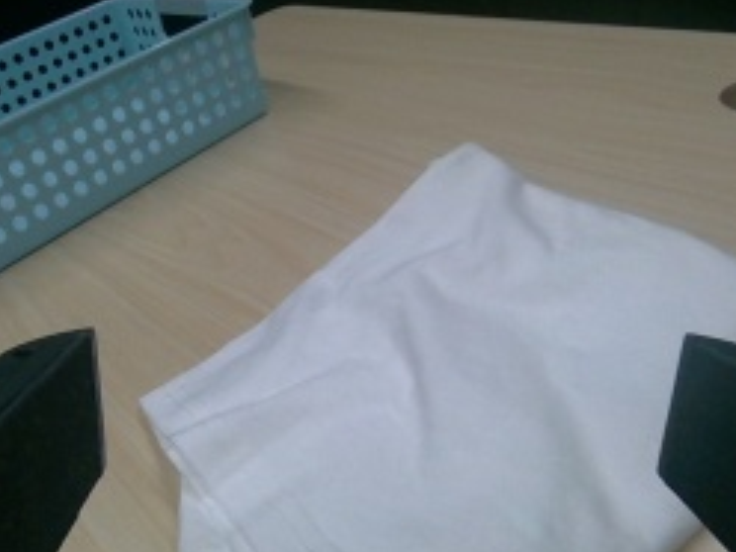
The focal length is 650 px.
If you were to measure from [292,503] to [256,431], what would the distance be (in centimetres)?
3.5

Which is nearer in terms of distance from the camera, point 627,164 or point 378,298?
point 378,298

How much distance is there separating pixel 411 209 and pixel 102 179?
0.233 m

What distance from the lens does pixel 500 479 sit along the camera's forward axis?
194mm

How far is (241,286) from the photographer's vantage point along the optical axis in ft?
1.098

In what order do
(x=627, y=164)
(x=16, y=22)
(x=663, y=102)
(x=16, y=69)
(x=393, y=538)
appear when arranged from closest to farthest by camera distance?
(x=393, y=538) < (x=627, y=164) < (x=663, y=102) < (x=16, y=69) < (x=16, y=22)

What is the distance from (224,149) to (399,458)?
332 mm

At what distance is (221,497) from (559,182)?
0.243 meters

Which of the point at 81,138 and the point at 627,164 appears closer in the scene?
the point at 627,164

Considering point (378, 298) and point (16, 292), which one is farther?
point (16, 292)

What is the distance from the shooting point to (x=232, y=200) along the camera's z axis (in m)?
0.412

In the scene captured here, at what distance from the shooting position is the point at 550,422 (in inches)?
8.23

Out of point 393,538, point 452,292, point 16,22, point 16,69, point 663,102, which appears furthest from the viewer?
point 16,22

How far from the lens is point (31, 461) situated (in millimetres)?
69

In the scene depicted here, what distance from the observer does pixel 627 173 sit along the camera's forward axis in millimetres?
351

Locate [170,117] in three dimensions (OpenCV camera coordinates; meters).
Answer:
(-0.140, -0.112, 0.451)

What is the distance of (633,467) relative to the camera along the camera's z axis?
195mm

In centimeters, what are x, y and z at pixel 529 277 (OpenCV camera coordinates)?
(6.4, 0.1, 26.2)

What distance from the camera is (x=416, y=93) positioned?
49.1 cm

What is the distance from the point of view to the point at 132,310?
336mm

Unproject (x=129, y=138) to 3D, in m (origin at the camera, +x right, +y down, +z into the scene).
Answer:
(-0.164, -0.094, 0.433)

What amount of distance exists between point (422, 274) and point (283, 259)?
105mm

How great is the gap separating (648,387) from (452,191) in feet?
0.444
